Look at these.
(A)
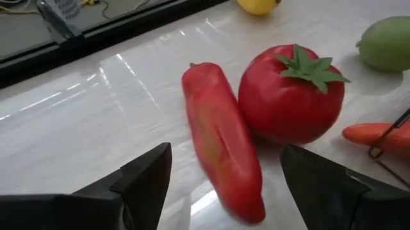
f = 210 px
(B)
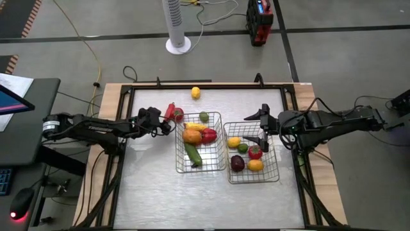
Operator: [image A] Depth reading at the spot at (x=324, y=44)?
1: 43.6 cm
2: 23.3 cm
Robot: 2
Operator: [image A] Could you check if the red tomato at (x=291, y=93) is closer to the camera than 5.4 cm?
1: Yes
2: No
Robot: 2
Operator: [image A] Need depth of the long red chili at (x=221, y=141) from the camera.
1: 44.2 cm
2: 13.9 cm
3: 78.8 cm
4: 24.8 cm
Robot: 2
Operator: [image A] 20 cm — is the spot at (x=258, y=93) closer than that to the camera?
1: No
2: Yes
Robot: 2
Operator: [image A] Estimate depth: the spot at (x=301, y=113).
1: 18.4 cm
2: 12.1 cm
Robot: 2
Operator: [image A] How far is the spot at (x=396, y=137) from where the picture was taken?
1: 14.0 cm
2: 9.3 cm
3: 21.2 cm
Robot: 1
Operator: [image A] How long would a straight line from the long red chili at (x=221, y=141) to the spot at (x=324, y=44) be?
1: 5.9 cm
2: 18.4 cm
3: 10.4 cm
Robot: 2
